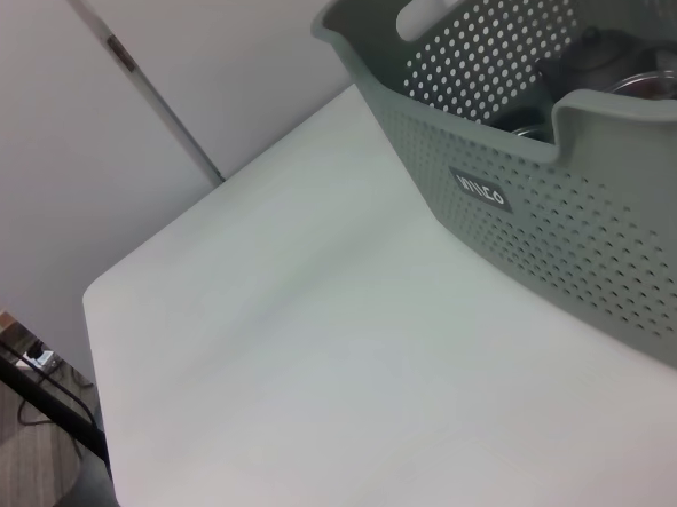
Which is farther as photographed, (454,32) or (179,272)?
(179,272)

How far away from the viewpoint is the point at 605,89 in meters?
0.549

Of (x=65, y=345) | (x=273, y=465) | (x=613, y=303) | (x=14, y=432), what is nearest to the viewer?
(x=613, y=303)

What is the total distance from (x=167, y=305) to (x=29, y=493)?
1595 mm

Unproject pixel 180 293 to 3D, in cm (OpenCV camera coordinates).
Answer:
(-16.5, 4.2, 72.3)

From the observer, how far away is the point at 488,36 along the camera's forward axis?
1.926 feet

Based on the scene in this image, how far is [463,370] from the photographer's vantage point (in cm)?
45.4

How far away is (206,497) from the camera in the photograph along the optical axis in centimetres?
49.4

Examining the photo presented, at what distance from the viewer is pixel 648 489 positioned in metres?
0.342

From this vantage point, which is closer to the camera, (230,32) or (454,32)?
(454,32)

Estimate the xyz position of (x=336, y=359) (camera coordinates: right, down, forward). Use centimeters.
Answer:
(-0.2, 8.1, 52.5)

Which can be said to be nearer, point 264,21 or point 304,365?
point 304,365

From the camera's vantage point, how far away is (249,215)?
0.767 m

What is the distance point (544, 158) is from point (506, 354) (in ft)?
0.562

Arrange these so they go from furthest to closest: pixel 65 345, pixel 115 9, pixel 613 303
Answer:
pixel 65 345
pixel 115 9
pixel 613 303

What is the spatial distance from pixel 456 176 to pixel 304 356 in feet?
0.652

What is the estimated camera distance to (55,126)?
2.606ft

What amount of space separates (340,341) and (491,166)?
215 mm

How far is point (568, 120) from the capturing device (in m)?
0.278

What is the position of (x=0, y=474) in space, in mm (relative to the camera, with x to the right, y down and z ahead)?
(-1048, 686, 2160)

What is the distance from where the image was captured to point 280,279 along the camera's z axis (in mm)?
645

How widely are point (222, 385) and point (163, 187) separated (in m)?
0.376

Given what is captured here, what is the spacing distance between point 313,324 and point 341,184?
0.630 feet
